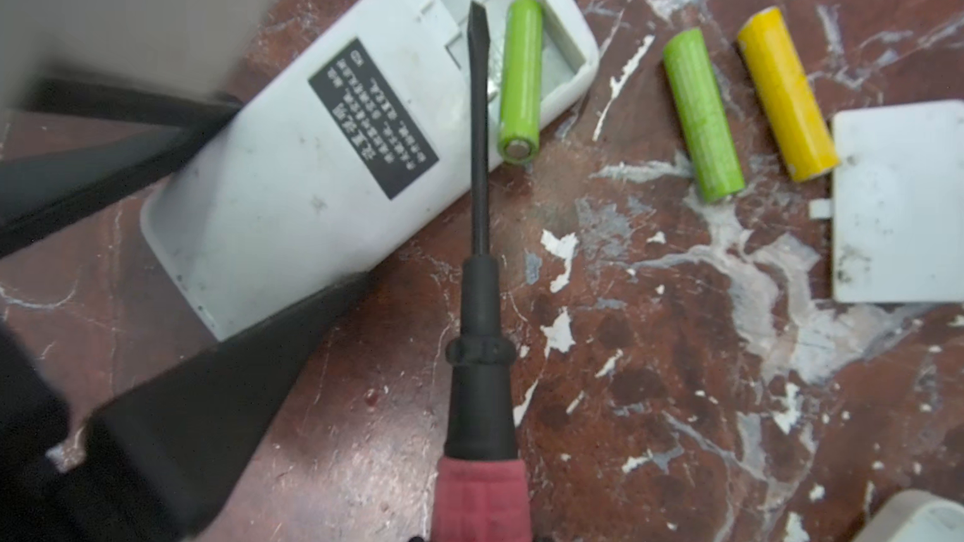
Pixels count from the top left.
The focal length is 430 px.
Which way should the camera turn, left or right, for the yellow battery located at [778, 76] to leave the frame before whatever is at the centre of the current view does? left
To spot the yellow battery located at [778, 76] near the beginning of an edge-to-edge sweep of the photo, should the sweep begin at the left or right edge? right
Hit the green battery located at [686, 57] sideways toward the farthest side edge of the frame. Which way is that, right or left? left
